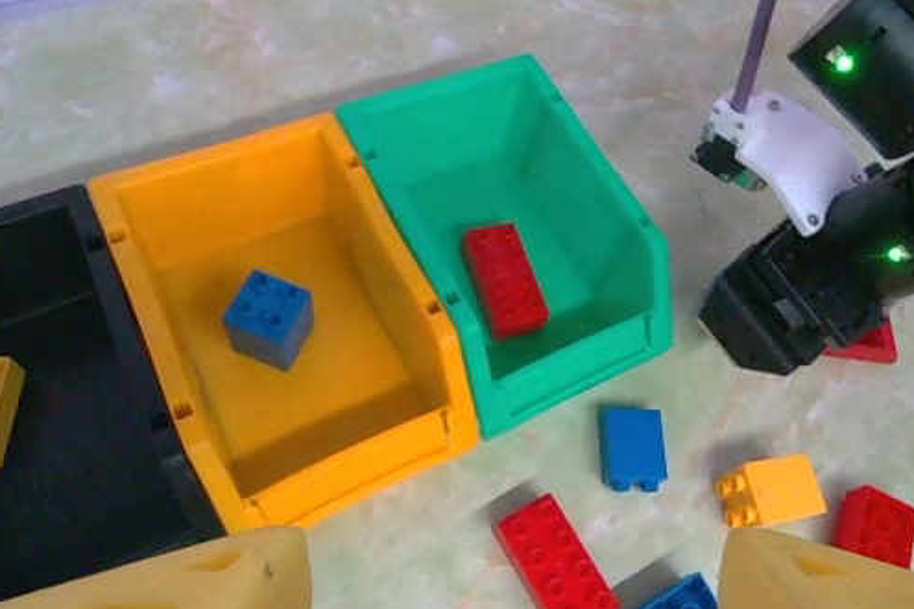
- hey, in this photo is the blue lego near [268, 316] on the left or right side of the red lego near [503, 279]?
(A) right
(B) left
- (B) left
- Quick question: the black bin near [45, 264] or the green bin near [608, 336], which is closer to the gripper's fingertips?
(A) the black bin
(B) the green bin
- (B) the green bin
- As seen in the frame, should the orange bin near [331, 467] be carried up or down to reach the green bin near [608, 336]?
(A) down
(B) up
- (B) up
